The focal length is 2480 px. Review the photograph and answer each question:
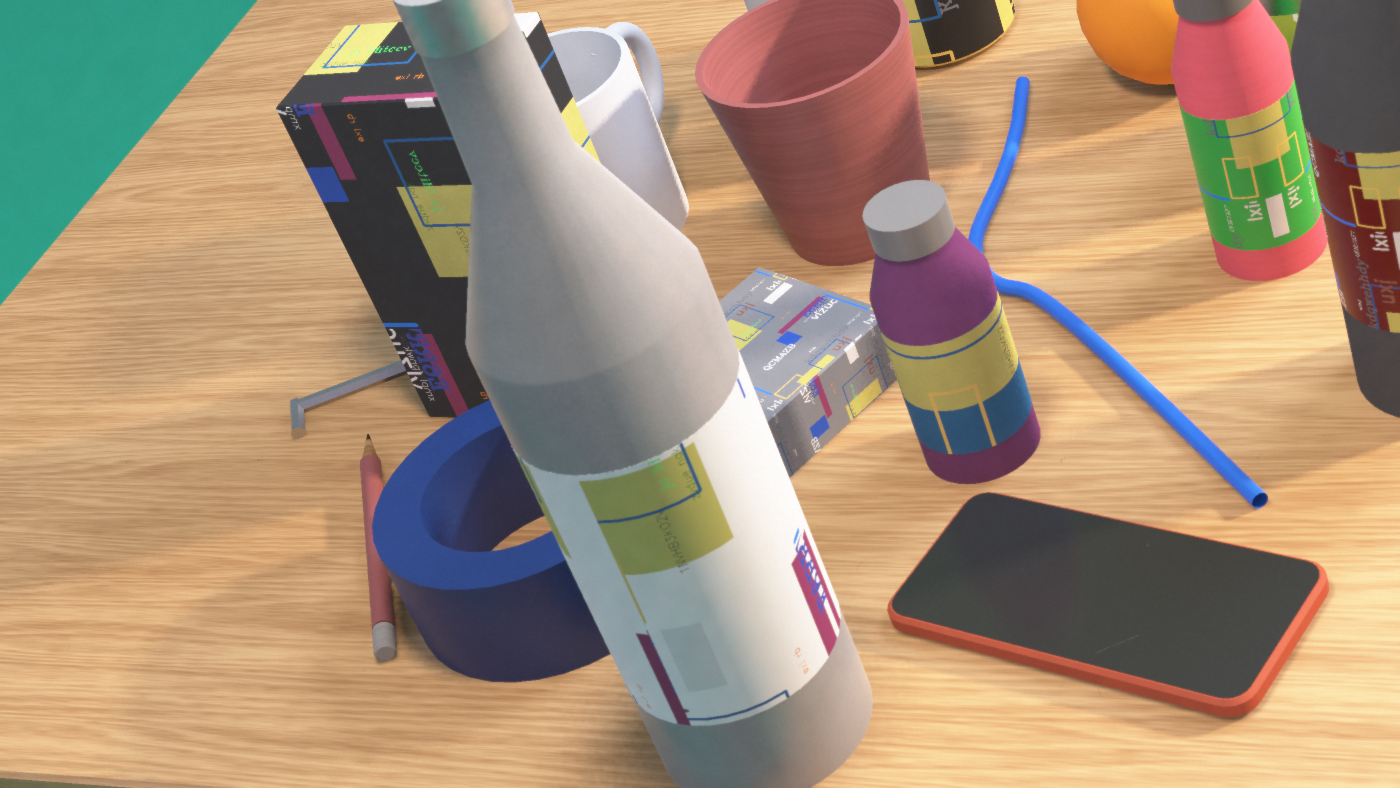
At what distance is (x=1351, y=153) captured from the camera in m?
0.80

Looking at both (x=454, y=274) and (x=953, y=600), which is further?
(x=454, y=274)

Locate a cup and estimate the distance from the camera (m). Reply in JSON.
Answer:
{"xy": [825, 130], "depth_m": 0.998}

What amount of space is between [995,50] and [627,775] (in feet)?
1.46

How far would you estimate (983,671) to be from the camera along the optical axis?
839 millimetres

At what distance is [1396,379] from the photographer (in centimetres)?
85.9

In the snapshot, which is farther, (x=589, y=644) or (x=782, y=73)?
(x=782, y=73)

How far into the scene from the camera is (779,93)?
1.07 meters

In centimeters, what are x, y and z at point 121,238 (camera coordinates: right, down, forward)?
(-29.9, -8.0, 128.2)

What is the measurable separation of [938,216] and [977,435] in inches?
3.52

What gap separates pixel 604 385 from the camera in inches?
28.30

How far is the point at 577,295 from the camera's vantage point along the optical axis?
0.71m

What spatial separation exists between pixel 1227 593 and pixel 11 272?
250.3 cm

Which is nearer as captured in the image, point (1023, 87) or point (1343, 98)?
point (1343, 98)

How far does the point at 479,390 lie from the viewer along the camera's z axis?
1.04m

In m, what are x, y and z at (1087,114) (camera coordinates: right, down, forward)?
(0.169, -0.122, 1.083)

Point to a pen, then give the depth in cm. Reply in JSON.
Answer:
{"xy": [374, 565], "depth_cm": 98.0}

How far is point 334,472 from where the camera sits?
1055 millimetres

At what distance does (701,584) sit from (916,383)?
6.36 inches
